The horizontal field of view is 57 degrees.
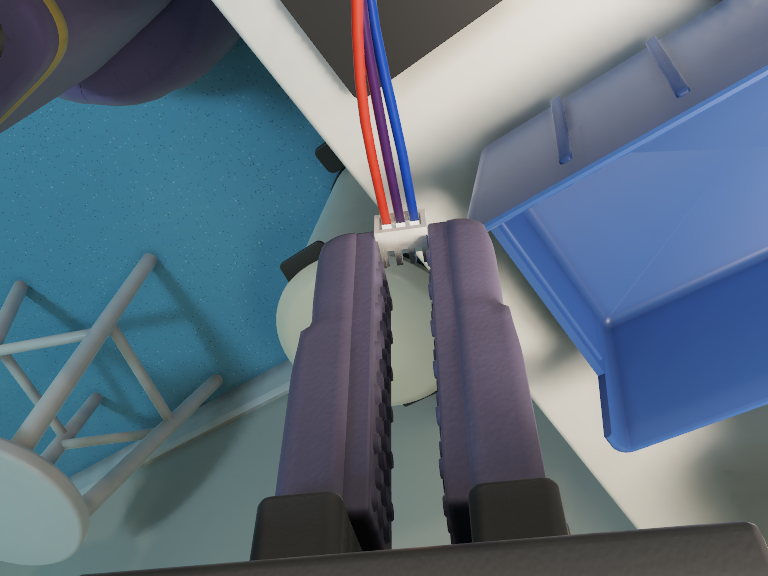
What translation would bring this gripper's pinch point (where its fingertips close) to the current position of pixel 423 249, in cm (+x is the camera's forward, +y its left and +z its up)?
(-0.6, -0.3, 0.2)

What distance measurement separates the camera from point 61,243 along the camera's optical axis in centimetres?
135.4

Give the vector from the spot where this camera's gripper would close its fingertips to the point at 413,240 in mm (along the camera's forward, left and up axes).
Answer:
(-7, -1, 3)

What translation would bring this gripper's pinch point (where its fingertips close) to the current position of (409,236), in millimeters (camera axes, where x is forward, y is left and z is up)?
(-8, 0, 4)

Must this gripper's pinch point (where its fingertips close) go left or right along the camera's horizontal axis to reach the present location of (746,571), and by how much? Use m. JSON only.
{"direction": "right", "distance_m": 0.027}

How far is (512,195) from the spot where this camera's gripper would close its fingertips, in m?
0.099

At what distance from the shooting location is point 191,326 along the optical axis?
1.425 metres

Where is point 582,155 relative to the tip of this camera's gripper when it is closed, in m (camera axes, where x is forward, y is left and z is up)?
(0.079, -0.055, 0.034)

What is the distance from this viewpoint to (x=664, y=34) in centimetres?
24.8

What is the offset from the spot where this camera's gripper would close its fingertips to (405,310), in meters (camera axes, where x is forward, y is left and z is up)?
(0.722, -0.022, -0.032)

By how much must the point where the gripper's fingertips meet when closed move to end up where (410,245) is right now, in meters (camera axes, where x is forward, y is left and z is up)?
(-0.007, 0.000, 0.002)

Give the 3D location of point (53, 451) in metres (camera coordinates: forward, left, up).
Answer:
(1.368, 0.642, -0.318)

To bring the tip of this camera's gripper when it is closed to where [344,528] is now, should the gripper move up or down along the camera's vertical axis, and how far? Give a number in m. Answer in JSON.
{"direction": "down", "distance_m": 0.033}

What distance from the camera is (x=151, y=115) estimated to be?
1.176 metres

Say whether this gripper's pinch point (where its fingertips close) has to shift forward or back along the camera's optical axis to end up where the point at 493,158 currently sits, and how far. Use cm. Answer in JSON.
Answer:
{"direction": "forward", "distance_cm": 12.9}

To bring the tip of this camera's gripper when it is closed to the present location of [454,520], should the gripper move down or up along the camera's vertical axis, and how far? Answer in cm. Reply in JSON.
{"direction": "down", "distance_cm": 3.4}

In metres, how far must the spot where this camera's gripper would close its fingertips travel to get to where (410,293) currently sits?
0.714
